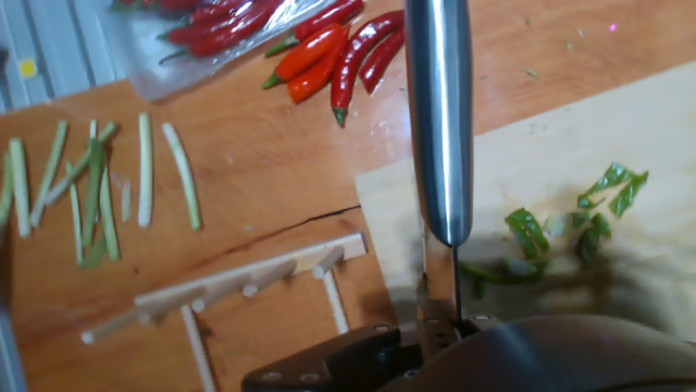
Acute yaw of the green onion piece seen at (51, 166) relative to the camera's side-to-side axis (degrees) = 71
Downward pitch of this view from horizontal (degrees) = 82
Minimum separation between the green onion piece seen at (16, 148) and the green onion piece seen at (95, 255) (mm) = 56
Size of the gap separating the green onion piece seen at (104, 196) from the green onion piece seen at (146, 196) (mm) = 27
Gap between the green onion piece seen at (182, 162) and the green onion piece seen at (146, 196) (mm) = 13
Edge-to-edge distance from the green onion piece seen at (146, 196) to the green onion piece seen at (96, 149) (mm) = 31
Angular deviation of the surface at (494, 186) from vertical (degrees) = 89
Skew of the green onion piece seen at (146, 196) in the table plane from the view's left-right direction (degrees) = 89
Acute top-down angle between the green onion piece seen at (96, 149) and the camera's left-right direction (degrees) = 77
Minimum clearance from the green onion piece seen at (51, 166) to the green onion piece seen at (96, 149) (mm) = 35
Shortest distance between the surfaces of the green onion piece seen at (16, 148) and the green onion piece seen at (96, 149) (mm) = 51
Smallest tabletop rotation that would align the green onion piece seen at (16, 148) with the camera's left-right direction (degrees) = 86
